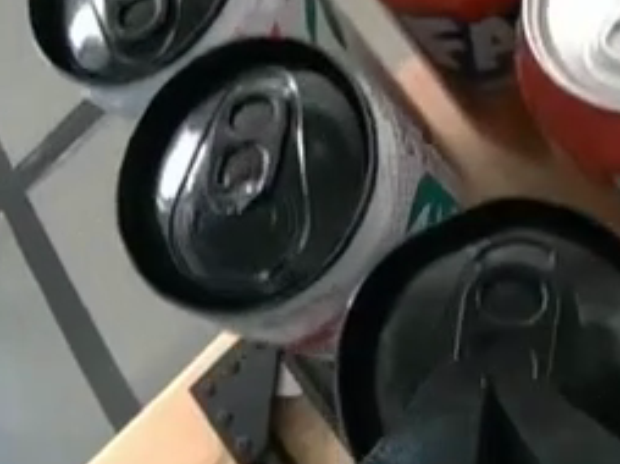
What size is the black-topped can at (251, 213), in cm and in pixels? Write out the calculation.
Real size ≈ 5.4 cm
Edge pixels: (173, 303), (373, 75)
Apparent size = sqrt((373 - 173)^2 + (303 - 75)^2) = 303 px
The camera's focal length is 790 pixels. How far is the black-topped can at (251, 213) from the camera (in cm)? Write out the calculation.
Depth = focal length * real size / apparent size = 790 * 5.4 / 303 = 14.1 cm
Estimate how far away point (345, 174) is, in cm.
13.8
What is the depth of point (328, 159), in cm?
14.0
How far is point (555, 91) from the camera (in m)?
0.165
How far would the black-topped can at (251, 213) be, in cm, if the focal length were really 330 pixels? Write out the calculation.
Depth = focal length * real size / apparent size = 330 * 5.4 / 303 = 5.9 cm
